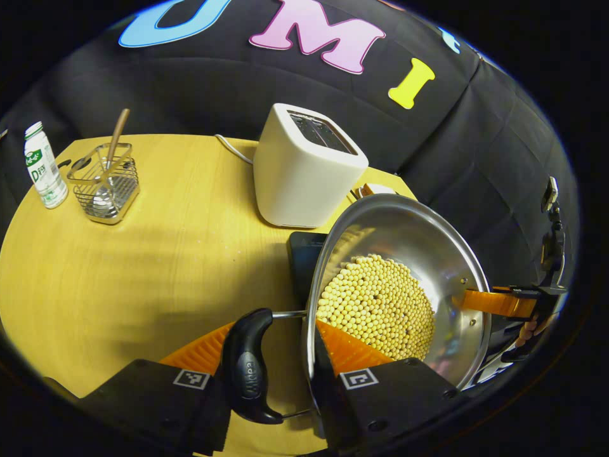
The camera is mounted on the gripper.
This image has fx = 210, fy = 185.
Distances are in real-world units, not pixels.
the spot at (x=322, y=150) to the spot at (x=281, y=315) straight line	19.2cm.
Euclidean the spot at (x=385, y=158)–the spot at (x=255, y=315)	85.4cm.
the spot at (x=281, y=315) to the spot at (x=240, y=343) depth separation	3.2cm.
the spot at (x=255, y=315) compared to the spot at (x=322, y=150), nearer	The spot at (x=255, y=315).
Euclidean distance the spot at (x=397, y=237) to the spot at (x=240, y=343)	22.3cm.
